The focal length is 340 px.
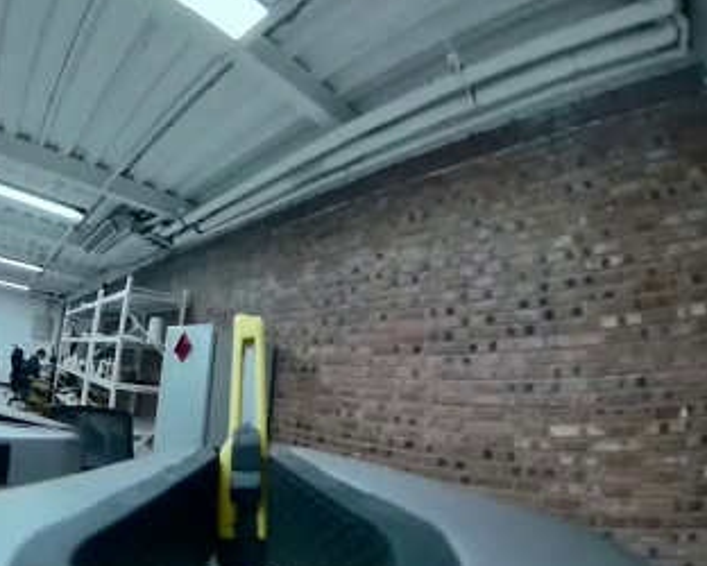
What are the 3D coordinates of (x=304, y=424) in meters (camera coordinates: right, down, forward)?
(-0.257, 0.840, 1.943)

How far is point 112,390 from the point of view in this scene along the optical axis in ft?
7.028

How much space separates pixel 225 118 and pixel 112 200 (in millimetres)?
1692

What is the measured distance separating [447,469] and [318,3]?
216.7 centimetres

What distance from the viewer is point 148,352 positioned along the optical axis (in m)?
3.054

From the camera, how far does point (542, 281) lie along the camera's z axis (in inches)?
58.02

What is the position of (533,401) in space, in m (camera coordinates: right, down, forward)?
(0.756, 0.476, 1.386)

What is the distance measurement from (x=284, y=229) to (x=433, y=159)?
112.6 cm

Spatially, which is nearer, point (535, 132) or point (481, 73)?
point (481, 73)

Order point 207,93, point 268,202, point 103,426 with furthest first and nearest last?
1. point 268,202
2. point 207,93
3. point 103,426

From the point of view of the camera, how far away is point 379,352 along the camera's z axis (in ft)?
5.959

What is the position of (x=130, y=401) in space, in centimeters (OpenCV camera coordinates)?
(-226.0, 130.3, 295.4)

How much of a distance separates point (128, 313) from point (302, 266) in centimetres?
152.7

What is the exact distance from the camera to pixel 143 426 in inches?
105.12

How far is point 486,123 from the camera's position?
170.3 cm

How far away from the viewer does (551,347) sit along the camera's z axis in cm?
139.9

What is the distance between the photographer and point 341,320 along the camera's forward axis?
78.14 inches

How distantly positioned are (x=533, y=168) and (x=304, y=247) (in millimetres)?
1396

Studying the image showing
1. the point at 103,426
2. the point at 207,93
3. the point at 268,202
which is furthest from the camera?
the point at 268,202

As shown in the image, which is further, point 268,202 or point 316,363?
point 268,202

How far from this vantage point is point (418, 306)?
176.1 centimetres

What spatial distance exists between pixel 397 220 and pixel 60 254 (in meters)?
4.277

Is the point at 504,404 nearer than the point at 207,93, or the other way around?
the point at 504,404
